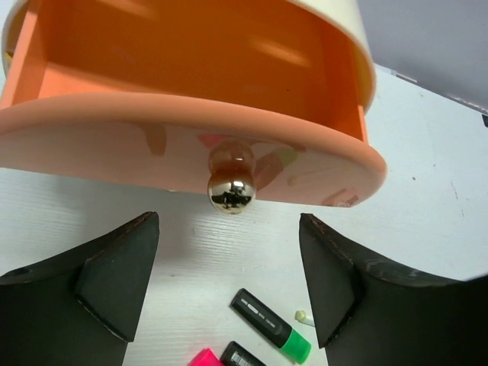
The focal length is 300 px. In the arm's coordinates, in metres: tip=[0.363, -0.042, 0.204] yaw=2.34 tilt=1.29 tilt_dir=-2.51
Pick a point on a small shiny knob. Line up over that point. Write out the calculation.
Small shiny knob: at (231, 187)
Going straight down, the gripper lands at: (227, 219)
Gap right in the picture: about -0.007 m
Gap up in the picture: about 0.008 m
Picture right, in the arm's axes = (cos(yaw), sin(yaw)) = (cos(2.34), sin(2.34)) = (-0.696, 0.718)
Picture up, in the arm's axes = (-sin(yaw), cos(yaw)) = (-0.718, -0.696)
Move = gap right * picture right + gap up * picture up = -0.007 * (-0.696, 0.718) + 0.008 * (-0.718, -0.696) = (-0.001, -0.011) m
Goal = tip + move = (0.363, -0.042) + (-0.001, -0.011) = (0.362, -0.053) m
Length of the move = sqrt((-0.001)^2 + (-0.011)^2) = 0.011 m
Already lined up (within 0.02 m)? 0.011 < 0.02, so yes
